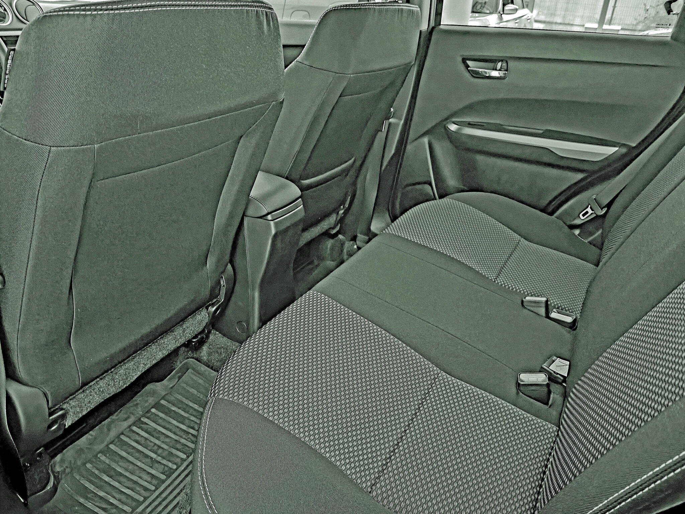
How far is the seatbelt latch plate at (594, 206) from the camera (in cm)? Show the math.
Edges: (596, 195), (582, 220)
Actual span: about 8.4 cm
Span in pixels = sqrt((596 - 582)^2 + (220 - 195)^2) = 29 px
Focal length: about 510 px
Distance from the camera = focal length * actual span / span in pixels = 510 * 8.4 / 29 = 147.7 cm
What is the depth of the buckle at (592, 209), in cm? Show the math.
Edges: (596, 195), (581, 220)
Actual span: about 8.4 cm
Span in pixels = sqrt((596 - 581)^2 + (220 - 195)^2) = 29 px
Distance from the camera = focal length * actual span / span in pixels = 510 * 8.4 / 29 = 147.7 cm
